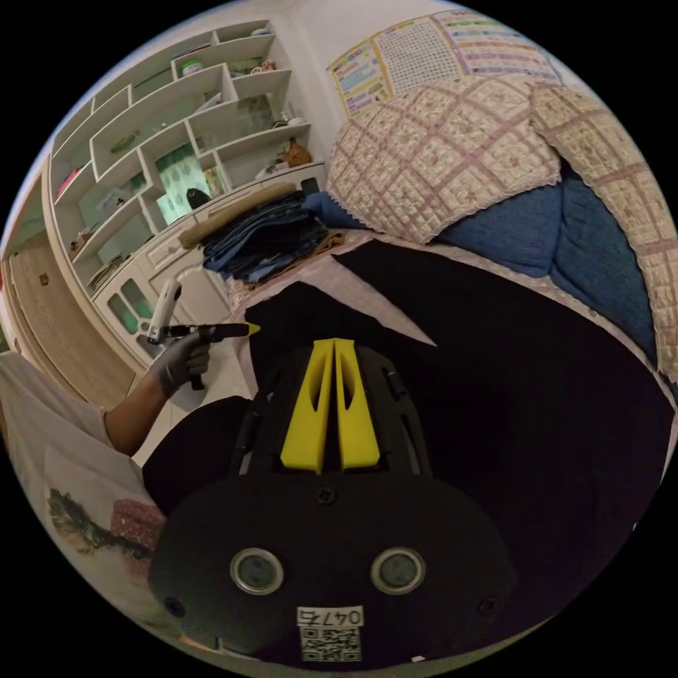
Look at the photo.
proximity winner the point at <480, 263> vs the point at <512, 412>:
point at <512, 412>
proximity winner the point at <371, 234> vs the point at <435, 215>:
point at <435, 215>
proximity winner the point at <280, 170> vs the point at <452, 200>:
point at <452, 200>
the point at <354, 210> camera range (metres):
0.89
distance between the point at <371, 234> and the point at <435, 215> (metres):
0.36
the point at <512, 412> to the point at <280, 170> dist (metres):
2.09
